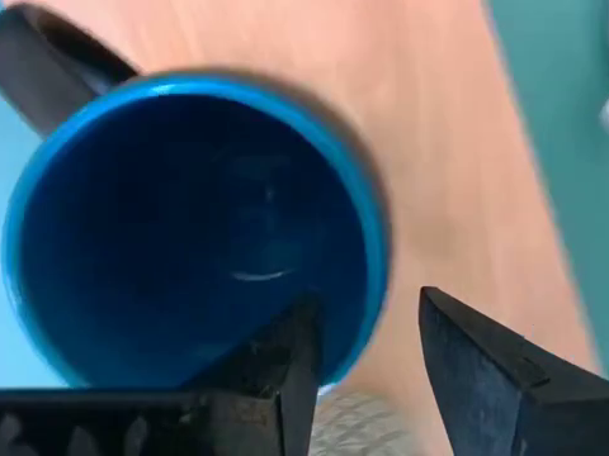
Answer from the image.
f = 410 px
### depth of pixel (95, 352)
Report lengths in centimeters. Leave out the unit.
11.8

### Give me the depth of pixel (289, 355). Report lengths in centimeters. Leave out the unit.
6.7

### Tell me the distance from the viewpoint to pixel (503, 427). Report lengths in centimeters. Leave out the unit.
6.1

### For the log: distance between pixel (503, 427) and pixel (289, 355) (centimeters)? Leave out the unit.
3.5

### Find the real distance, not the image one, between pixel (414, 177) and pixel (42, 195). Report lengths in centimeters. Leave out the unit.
14.4

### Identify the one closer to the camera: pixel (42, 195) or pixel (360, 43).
pixel (42, 195)

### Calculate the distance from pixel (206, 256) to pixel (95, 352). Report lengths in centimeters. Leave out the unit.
6.3

